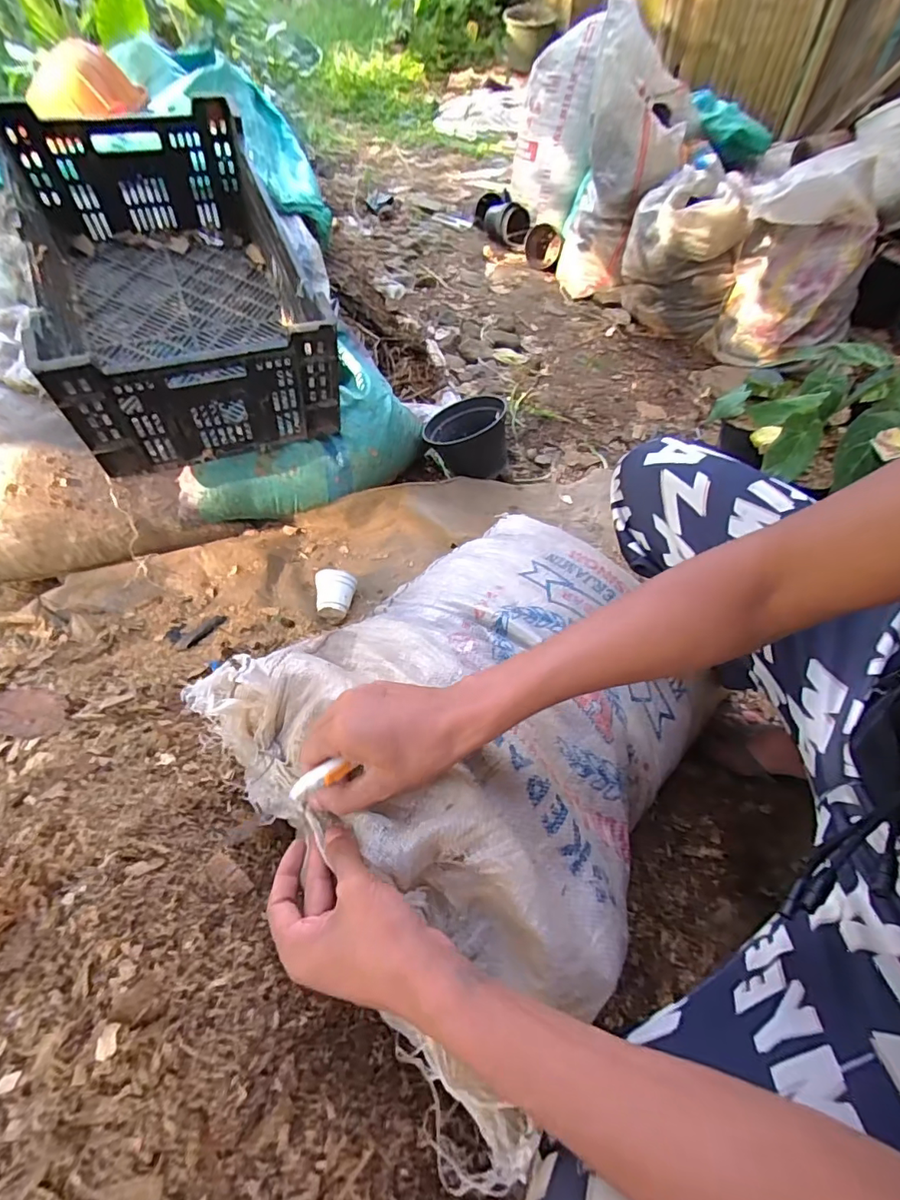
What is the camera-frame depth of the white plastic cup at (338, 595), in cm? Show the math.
Edges: (336, 569), (336, 622)
True span parallel to the image plane ≈ 9.6 cm
Span in the image = 622 - 569 = 53 px
Focal length ≈ 510 px
Depth = focal length × true span / span in the image = 510 × 9.6 / 53 = 92.4 cm
